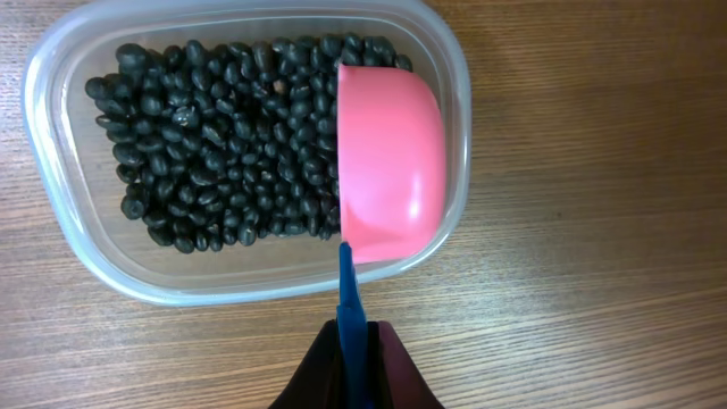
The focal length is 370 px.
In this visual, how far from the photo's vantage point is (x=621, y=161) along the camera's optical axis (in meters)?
0.25

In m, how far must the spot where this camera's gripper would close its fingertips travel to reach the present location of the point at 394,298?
0.17

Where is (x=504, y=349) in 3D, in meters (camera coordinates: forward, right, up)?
(0.291, 0.115, -0.116)

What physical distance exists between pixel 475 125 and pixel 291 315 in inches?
6.76

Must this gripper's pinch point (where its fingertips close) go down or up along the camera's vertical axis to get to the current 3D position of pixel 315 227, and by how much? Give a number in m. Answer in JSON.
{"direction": "up", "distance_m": 0.023}

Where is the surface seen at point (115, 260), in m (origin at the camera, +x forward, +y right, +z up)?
(0.146, -0.097, -0.023)

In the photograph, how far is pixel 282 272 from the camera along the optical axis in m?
0.24

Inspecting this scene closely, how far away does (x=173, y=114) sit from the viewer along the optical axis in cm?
16.0

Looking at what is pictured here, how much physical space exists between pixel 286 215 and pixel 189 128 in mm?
60

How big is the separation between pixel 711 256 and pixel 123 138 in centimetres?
41.9

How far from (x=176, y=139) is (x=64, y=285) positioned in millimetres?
133

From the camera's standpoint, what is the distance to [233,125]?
6.65 inches

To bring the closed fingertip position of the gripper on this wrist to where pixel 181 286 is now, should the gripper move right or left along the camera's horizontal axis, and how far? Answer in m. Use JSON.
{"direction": "left", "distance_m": 0.074}

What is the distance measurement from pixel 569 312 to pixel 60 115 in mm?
338

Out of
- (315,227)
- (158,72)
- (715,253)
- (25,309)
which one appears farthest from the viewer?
(715,253)

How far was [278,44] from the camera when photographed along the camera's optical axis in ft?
0.52

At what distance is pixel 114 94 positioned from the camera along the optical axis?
145 millimetres

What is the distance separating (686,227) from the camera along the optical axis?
28.3 cm

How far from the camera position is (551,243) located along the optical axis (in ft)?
0.87

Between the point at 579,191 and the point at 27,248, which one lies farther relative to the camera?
the point at 579,191

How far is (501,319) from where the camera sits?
0.28 meters

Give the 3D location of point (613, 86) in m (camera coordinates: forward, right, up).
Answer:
(0.236, 0.164, 0.076)

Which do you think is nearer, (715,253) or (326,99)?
(326,99)

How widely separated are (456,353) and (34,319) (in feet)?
0.92

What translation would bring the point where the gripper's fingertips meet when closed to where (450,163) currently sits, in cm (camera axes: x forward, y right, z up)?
(6.7, 4.0, 5.3)

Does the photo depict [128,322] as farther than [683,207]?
No

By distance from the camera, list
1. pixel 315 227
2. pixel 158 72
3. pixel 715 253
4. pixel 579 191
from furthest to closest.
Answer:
pixel 715 253 → pixel 579 191 → pixel 315 227 → pixel 158 72
